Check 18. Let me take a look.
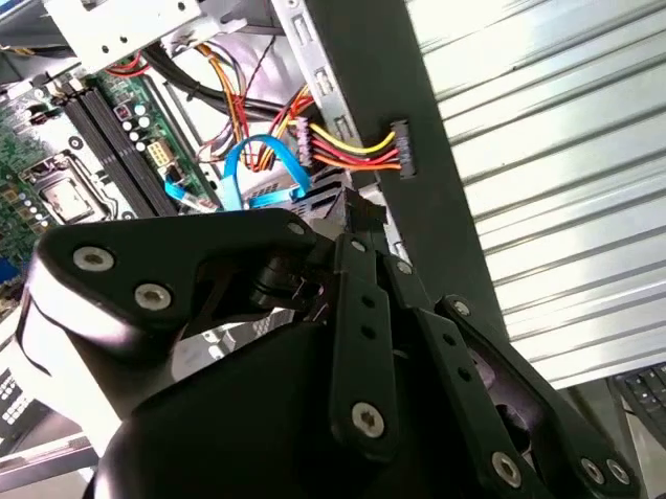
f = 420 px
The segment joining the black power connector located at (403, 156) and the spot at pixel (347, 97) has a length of 1.4 inches.
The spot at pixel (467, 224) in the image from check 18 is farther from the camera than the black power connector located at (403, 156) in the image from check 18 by 1.3 inches.
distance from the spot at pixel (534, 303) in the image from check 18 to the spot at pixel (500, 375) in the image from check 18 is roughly 14.9 inches
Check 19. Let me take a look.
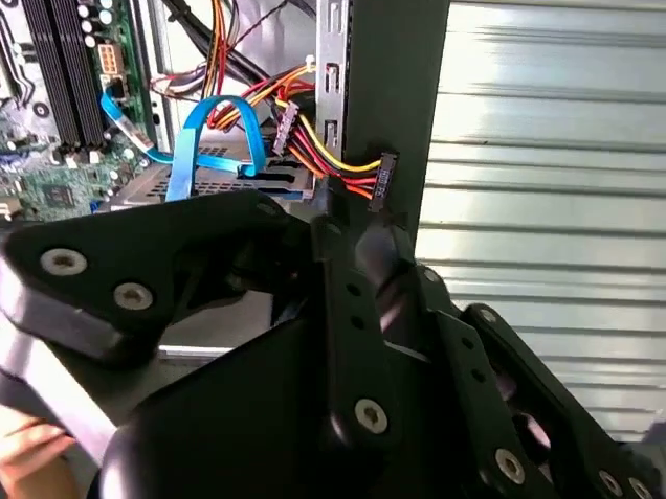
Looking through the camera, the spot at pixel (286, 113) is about 6.6 inches away.
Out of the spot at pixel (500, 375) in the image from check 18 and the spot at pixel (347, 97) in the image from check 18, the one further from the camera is the spot at pixel (347, 97) in the image from check 18.
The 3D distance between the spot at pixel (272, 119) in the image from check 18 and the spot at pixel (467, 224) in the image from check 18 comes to 6.3 inches.
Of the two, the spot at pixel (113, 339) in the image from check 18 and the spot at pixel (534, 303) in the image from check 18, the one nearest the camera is the spot at pixel (113, 339) in the image from check 18.
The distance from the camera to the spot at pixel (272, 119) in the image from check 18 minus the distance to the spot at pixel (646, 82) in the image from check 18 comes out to -1.8 inches.
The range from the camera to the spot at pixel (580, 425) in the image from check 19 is 3.5 inches.
